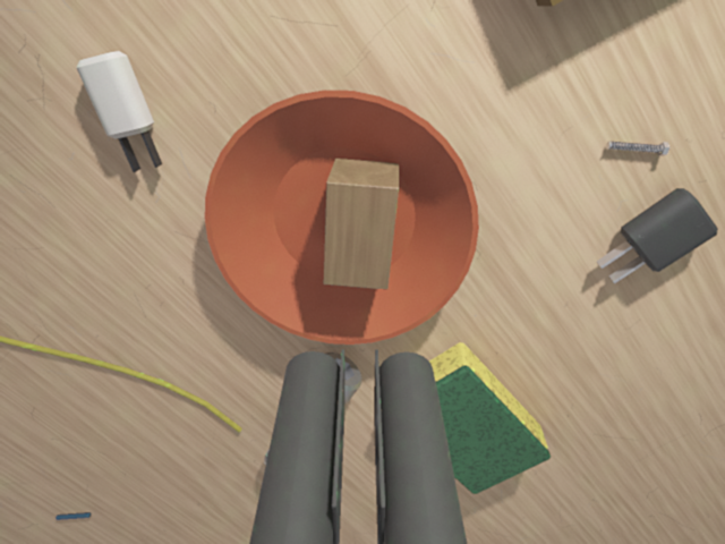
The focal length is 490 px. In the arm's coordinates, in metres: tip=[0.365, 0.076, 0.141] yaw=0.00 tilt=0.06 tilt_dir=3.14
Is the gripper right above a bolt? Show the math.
Bolt: pixel (640, 147)
Going straight down, the gripper lands at: (376, 207)
Error right in the picture ≈ 0.129 m
Error up in the picture ≈ 0.019 m
Picture right, in the arm's axes = (cos(yaw), sin(yaw)) = (cos(0.00), sin(0.00)) = (1.000, 0.000)
Picture up, in the arm's axes = (-sin(yaw), cos(yaw)) = (0.000, 1.000)
Move = error right * picture right + error up * picture up = 0.129 * (1.000, 0.000) + 0.019 * (0.000, 1.000) = (0.129, 0.019) m
Goal = tip + move = (0.365, 0.076) + (0.129, 0.019) = (0.494, 0.095) m
Distance to move = sqrt(0.129^2 + 0.019^2) = 0.130 m
Lined up (within 0.02 m)? 0.130 >= 0.02, so no
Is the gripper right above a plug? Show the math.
Plug: pixel (119, 102)
Going straight down, the gripper lands at: (376, 207)
Error right in the picture ≈ -0.125 m
Error up in the picture ≈ 0.038 m
Picture right, in the arm's axes = (cos(yaw), sin(yaw)) = (cos(0.00), sin(0.00)) = (1.000, 0.000)
Picture up, in the arm's axes = (-sin(yaw), cos(yaw)) = (0.000, 1.000)
Move = error right * picture right + error up * picture up = -0.125 * (1.000, 0.000) + 0.038 * (0.000, 1.000) = (-0.125, 0.038) m
Goal = tip + move = (0.365, 0.076) + (-0.125, 0.038) = (0.240, 0.114) m
Distance to move = sqrt((-0.125)^2 + 0.038^2) = 0.131 m
Lined up (within 0.02 m)? 0.131 >= 0.02, so no
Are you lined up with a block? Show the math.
Block: pixel (360, 223)
Going straight down, the gripper lands at: (376, 207)
Error right in the picture ≈ -0.007 m
Error up in the picture ≈ -0.009 m
Picture right, in the arm's axes = (cos(yaw), sin(yaw)) = (cos(0.00), sin(0.00)) = (1.000, 0.000)
Picture up, in the arm's axes = (-sin(yaw), cos(yaw)) = (0.000, 1.000)
Move = error right * picture right + error up * picture up = -0.007 * (1.000, 0.000) + (-0.009) * (0.000, 1.000) = (-0.007, -0.009) m
Goal = tip + move = (0.365, 0.076) + (-0.007, -0.009) = (0.358, 0.067) m
Distance to move = sqrt((-0.007)^2 + (-0.009)^2) = 0.011 m
Lined up (within 0.02 m)? 0.011 < 0.02, so yes
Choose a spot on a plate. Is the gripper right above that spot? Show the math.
Plate: pixel (289, 213)
Going straight down, the gripper lands at: (376, 207)
Error right in the picture ≈ -0.049 m
Error up in the picture ≈ -0.021 m
Picture right, in the arm's axes = (cos(yaw), sin(yaw)) = (cos(0.00), sin(0.00)) = (1.000, 0.000)
Picture up, in the arm's axes = (-sin(yaw), cos(yaw)) = (0.000, 1.000)
Move = error right * picture right + error up * picture up = -0.049 * (1.000, 0.000) + (-0.021) * (0.000, 1.000) = (-0.049, -0.021) m
Goal = tip + move = (0.365, 0.076) + (-0.049, -0.021) = (0.316, 0.055) m
Distance to move = sqrt((-0.049)^2 + (-0.021)^2) = 0.053 m
Lined up (within 0.02 m)? 0.053 >= 0.02, so no
